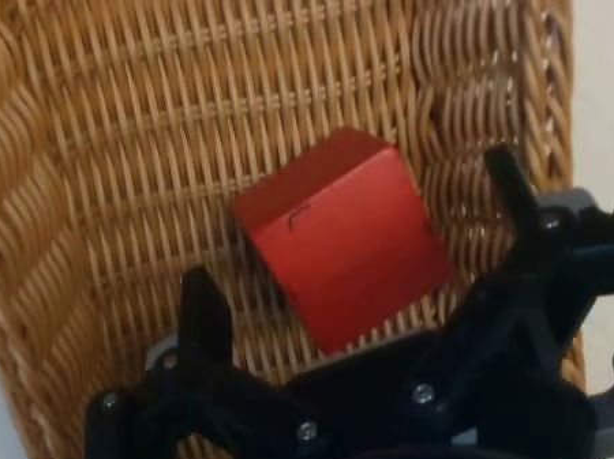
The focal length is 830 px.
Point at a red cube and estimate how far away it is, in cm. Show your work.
Location: (348, 239)
Edges: (277, 281), (418, 190)
Apparent size = √((418 - 277)² + (281 - 190)²) = 168 px
Actual size ≈ 4.9 cm
Distance from the camera = focal length × actual size / apparent size = 830 × 4.9 / 168 = 24.2 cm
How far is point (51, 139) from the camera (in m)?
0.278
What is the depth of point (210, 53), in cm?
27.5
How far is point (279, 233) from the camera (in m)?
0.244
